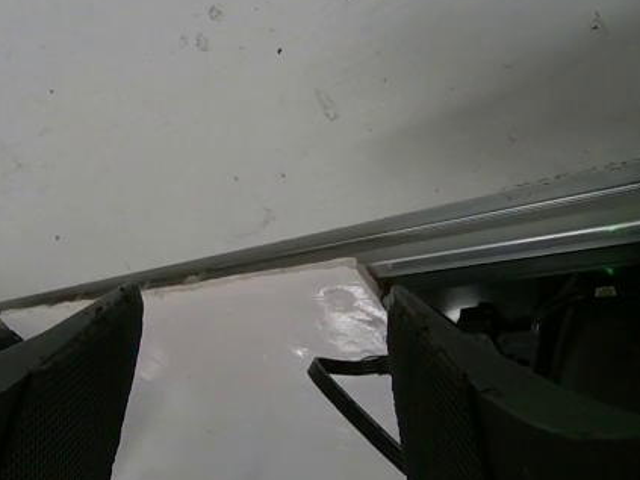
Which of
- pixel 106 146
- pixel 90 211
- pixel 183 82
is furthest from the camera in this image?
pixel 90 211

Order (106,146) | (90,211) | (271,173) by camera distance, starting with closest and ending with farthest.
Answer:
(271,173) → (106,146) → (90,211)

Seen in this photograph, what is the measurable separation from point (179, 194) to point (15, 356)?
20.7 cm

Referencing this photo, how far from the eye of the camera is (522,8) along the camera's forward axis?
16.9cm

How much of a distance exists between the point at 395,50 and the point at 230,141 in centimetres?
8.9

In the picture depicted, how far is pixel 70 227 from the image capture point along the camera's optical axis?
1.196 feet

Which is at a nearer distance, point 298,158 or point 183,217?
point 298,158

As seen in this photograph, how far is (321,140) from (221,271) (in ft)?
0.423

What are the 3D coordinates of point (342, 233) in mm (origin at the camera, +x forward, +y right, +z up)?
(273, 10, 3)

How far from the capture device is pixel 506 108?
0.194 m

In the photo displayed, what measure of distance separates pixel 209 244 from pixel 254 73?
0.402 feet

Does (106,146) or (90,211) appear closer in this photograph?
(106,146)

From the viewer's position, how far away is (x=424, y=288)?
0.267 m

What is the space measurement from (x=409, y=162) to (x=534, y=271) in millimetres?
66

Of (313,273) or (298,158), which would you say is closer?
(298,158)

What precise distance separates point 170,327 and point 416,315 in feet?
1.026

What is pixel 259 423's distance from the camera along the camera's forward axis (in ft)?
1.563

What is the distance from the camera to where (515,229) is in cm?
23.2

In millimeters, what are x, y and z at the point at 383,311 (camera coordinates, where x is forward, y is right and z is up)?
(296, 31, -35)

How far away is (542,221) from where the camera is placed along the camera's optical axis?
0.225m

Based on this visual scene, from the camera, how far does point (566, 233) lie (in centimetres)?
22.4

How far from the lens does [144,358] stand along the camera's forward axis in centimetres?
46.9

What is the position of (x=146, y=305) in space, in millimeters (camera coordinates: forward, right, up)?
(395, -118, -44)
